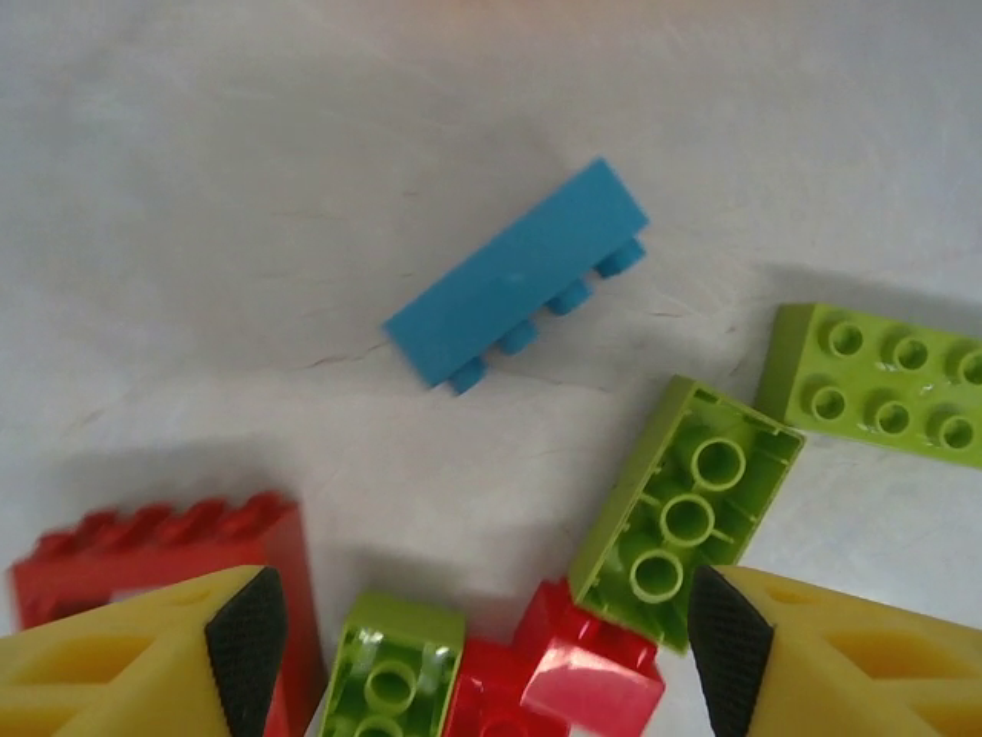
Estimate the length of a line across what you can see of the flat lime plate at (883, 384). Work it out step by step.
Real size ~ 3.1 cm
Edges: (866, 440), (893, 319)
Size in the image = sqrt((893 - 866)**2 + (440 - 319)**2) = 124 px
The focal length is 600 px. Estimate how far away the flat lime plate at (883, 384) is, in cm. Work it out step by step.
Distance = focal length * real size / size in the image = 600 * 3.1 / 124 = 15.0 cm
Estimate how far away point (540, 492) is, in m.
0.172
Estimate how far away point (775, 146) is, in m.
0.162
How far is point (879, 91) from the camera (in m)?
0.160
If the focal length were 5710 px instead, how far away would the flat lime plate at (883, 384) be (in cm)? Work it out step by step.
Distance = focal length * real size / size in the image = 5710 * 3.1 / 124 = 142.8 cm
